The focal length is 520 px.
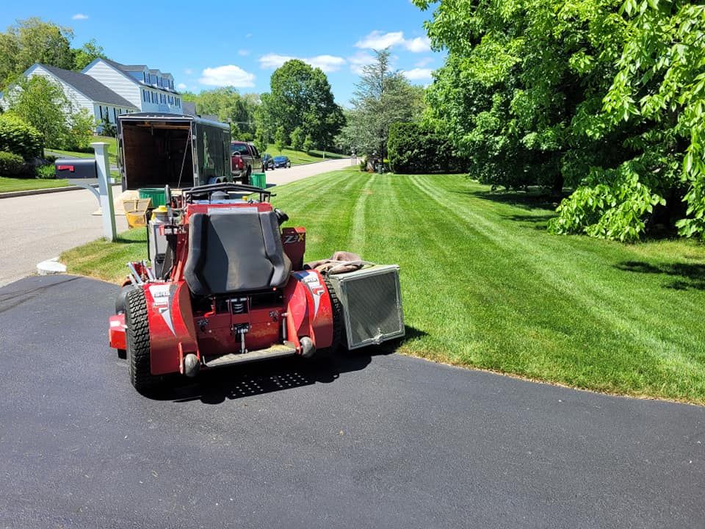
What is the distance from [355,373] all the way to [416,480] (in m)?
1.63

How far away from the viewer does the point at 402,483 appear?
3199 millimetres

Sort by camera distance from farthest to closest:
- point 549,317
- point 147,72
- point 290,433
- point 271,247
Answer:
point 147,72 → point 549,317 → point 271,247 → point 290,433

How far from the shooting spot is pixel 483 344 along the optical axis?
17.5 feet

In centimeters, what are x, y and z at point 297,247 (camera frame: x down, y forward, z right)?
(-18, 544, -58)

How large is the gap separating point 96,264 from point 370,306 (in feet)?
18.2

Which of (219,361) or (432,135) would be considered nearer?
(219,361)

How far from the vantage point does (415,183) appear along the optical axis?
84.5ft

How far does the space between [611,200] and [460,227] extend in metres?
3.51

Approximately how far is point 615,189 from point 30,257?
35.4 ft

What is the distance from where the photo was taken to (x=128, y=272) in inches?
316

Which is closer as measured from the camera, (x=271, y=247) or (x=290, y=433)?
(x=290, y=433)

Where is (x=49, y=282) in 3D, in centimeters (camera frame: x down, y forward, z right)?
(26, 766, -446)

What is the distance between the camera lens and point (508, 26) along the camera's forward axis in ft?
46.9

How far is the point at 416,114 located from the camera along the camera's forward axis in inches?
1623

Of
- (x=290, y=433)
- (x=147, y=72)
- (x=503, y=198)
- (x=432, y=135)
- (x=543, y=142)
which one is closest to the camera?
(x=290, y=433)

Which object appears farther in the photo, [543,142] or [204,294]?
[543,142]

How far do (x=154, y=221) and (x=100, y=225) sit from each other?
8.52 metres

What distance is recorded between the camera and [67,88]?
165 ft

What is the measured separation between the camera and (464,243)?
10656mm

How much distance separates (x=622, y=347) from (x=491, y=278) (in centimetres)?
278

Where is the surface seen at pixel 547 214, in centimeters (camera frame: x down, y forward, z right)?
(-145, 1520, 569)

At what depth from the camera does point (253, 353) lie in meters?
4.40
